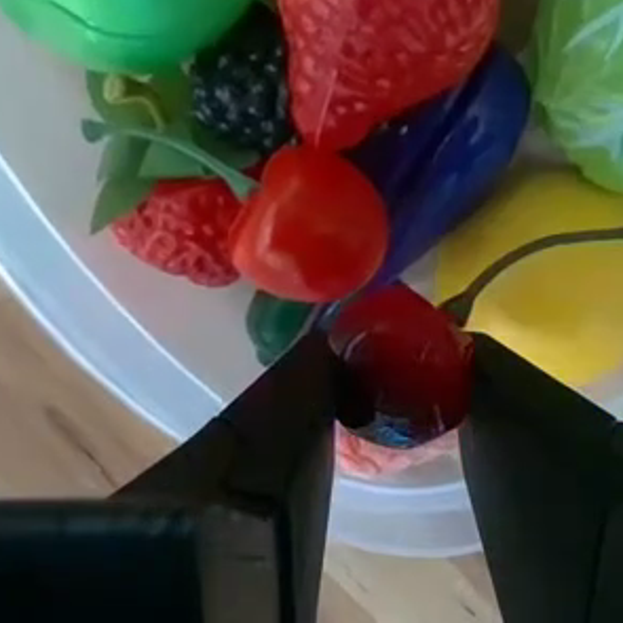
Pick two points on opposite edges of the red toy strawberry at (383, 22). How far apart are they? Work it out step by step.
Physical span ≈ 3.2 cm
Endpoints: (288, 35), (499, 7)
Apparent span = √((499 - 288)² + (35 - 7)²) = 213 px
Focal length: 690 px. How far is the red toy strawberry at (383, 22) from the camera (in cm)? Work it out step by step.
Distance from the camera = focal length × physical span / apparent span = 690 × 3.2 / 213 = 10.4 cm
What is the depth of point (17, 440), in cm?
15.4
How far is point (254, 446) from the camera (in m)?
0.068
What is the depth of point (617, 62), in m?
0.100
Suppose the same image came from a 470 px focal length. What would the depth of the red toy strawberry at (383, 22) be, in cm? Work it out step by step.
Distance from the camera = focal length × physical span / apparent span = 470 × 3.2 / 213 = 7.1 cm
